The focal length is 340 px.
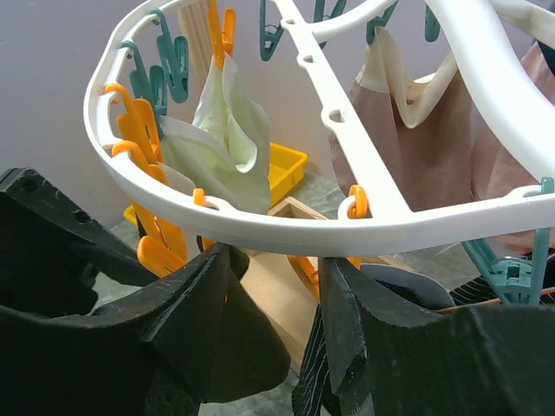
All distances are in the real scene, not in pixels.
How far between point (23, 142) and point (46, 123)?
0.05 metres

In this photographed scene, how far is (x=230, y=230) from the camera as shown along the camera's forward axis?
0.391 feet

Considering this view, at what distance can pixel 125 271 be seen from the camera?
0.22m

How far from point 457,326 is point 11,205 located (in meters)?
0.23

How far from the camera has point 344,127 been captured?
0.483 ft

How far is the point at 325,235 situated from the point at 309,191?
2.279ft

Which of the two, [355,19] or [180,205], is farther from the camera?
[355,19]

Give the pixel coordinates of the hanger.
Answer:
(408,226)

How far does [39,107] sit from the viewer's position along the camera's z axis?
62.5 cm

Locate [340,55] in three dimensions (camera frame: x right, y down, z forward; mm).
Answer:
(105, -282, 632)

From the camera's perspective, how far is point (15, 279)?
7.80 inches

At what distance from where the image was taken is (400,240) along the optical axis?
113mm

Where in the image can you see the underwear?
(247, 351)

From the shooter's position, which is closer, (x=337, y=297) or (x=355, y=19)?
(x=337, y=297)

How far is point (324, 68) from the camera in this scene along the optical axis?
0.18 meters

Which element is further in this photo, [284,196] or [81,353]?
[284,196]

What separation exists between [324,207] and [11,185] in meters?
0.62

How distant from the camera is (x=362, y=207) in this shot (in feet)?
0.39

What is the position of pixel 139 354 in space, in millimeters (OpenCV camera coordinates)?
(-26, 27, 61)
